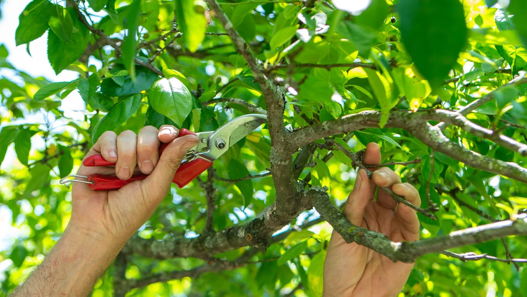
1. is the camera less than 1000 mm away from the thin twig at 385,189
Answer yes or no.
Yes.
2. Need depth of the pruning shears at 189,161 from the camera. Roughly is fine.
Around 625 mm.
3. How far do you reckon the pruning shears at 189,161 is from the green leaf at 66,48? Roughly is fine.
Around 188 mm.
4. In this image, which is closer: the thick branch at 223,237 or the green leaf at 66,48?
The green leaf.
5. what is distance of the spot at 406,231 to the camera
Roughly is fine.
Around 637 mm.
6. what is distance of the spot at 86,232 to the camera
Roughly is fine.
Around 644 mm.
